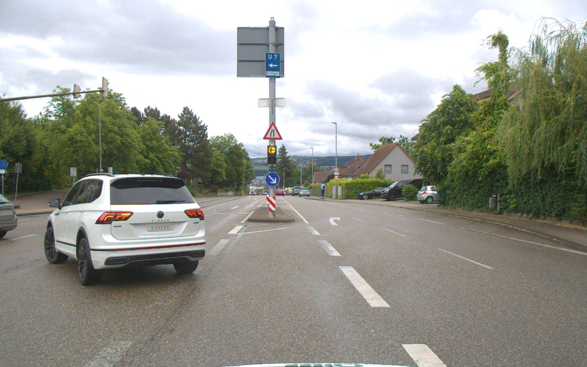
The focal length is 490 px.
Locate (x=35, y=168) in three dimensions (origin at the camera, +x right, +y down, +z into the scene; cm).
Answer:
(-3083, -129, 5778)

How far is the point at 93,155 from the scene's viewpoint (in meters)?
43.2

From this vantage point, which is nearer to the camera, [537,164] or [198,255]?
[198,255]

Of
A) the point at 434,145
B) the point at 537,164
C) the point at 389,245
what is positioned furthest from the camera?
the point at 434,145

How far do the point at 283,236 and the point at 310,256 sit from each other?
393cm

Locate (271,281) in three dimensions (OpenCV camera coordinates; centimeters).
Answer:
(-41, 147, 753)

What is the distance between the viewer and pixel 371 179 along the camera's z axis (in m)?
56.8

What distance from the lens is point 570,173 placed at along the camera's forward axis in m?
19.3

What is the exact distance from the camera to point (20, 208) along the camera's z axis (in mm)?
14355

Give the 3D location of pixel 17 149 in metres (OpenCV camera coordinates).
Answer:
(-27.61, -2.90, 48.47)

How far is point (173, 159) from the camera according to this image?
220 ft

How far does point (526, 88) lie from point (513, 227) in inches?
226

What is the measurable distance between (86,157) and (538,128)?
37769 millimetres

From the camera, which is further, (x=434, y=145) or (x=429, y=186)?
(x=429, y=186)

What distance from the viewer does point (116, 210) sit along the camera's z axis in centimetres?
690

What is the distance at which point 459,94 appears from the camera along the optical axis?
110 feet

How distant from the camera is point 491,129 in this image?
25.2m

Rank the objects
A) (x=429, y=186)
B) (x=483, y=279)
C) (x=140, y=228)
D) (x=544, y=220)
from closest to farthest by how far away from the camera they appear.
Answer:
1. (x=140, y=228)
2. (x=483, y=279)
3. (x=544, y=220)
4. (x=429, y=186)

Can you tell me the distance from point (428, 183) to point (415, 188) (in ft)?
41.1

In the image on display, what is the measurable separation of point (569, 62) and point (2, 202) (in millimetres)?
19126

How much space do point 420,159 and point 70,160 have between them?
29.7 metres

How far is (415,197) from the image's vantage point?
46.3 meters

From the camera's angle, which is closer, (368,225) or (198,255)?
(198,255)
